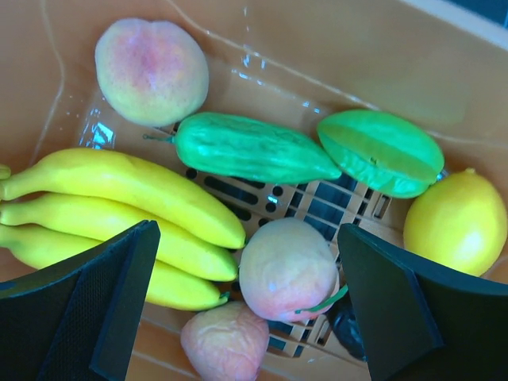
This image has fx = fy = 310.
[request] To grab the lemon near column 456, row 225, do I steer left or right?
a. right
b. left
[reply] a
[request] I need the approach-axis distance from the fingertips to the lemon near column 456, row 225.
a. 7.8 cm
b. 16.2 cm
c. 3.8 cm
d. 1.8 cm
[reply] c
